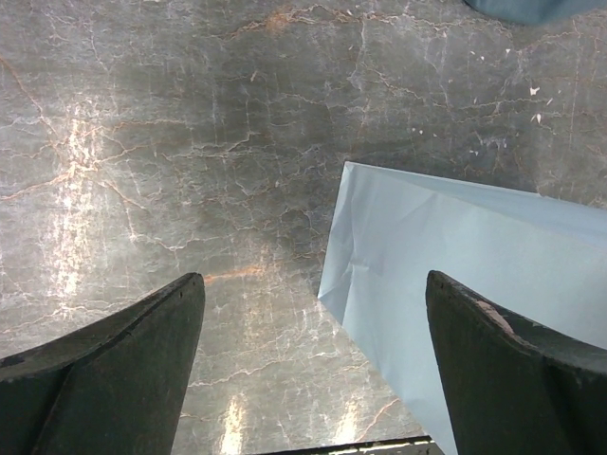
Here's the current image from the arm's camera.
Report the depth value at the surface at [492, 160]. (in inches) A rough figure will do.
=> 14 inches
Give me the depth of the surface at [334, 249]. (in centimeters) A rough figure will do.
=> 31 centimeters
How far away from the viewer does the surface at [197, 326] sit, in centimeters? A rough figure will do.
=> 14 centimeters
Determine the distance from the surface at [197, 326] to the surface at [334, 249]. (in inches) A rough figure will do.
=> 7 inches
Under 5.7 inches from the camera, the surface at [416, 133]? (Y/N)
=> N
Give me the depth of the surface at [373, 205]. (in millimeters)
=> 252 millimeters
